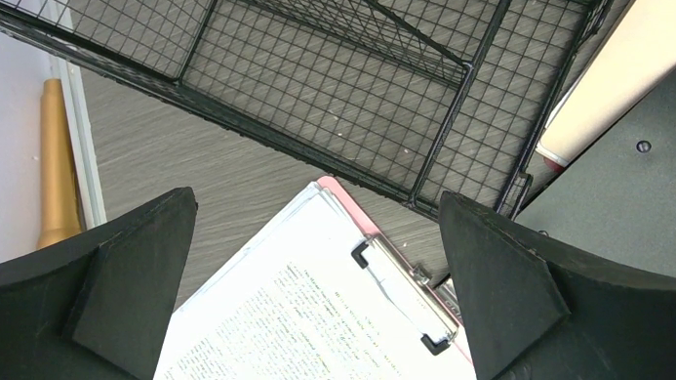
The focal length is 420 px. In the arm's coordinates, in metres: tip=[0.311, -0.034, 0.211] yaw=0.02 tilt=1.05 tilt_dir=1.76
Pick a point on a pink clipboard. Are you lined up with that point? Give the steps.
Pink clipboard: at (370, 224)
Spot straight below the gripper: (386, 206)
Offset right in the image ≈ -0.012 m
Offset up in the image ≈ -0.015 m
Image right, in the arm's axes = (cos(yaw), sin(yaw)) = (cos(0.02), sin(0.02)) = (1.000, 0.020)
Image up, in the arm's axes = (-sin(yaw), cos(yaw)) = (-0.020, 1.000)
Move = offset right · image right + offset up · image up = -0.012 · (1.000, 0.020) + (-0.015) · (-0.020, 1.000) = (-0.012, -0.015) m
New position = tip + move = (0.311, -0.034) + (-0.012, -0.015) = (0.299, -0.049) m
Distance to move = √((-0.012)² + (-0.015)²) = 0.019 m
Lined up (within 0.02 m)? 0.019 < 0.02, so yes
